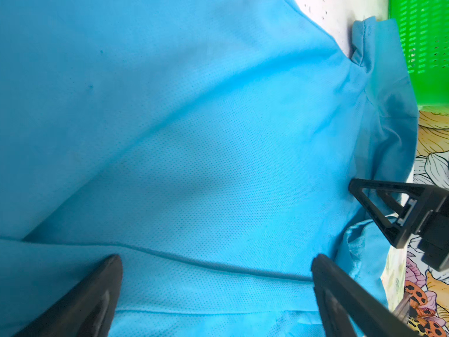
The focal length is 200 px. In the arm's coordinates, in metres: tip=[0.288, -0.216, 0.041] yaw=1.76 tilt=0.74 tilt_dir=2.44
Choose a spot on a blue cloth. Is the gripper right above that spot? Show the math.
Blue cloth: at (165, 126)
Spot straight below the gripper: (186, 244)
Error right in the picture ≈ -0.014 m
Error up in the picture ≈ 0.066 m
Picture right, in the arm's axes = (cos(yaw), sin(yaw)) = (cos(1.76), sin(1.76)) = (-0.188, 0.982)
Picture up, in the arm's axes = (-sin(yaw), cos(yaw)) = (-0.982, -0.188)
Move = error right × picture right + error up × picture up = -0.014 × (-0.188, 0.982) + 0.066 × (-0.982, -0.188) = (-0.062, -0.026) m
New position = tip + move = (0.288, -0.216) + (-0.062, -0.026) = (0.226, -0.242) m
Length of the move = √((-0.062)² + (-0.026)²) = 0.067 m
Lined up (within 0.02 m)? 0.067 ≥ 0.02, so no
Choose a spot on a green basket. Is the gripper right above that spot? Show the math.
Green basket: at (443, 17)
Spot straight below the gripper: (186, 244)
Error right in the picture ≈ 0.343 m
Error up in the picture ≈ 0.215 m
Picture right, in the arm's axes = (cos(yaw), sin(yaw)) = (cos(1.76), sin(1.76)) = (-0.188, 0.982)
Picture up, in the arm's axes = (-sin(yaw), cos(yaw)) = (-0.982, -0.188)
Move = error right × picture right + error up × picture up = 0.343 × (-0.188, 0.982) + 0.215 × (-0.982, -0.188) = (-0.276, 0.296) m
New position = tip + move = (0.288, -0.216) + (-0.276, 0.296) = (0.012, 0.080) m
Length of the move = √((-0.276)² + 0.296²) = 0.405 m
Lined up (within 0.02 m)? 0.405 ≥ 0.02, so no
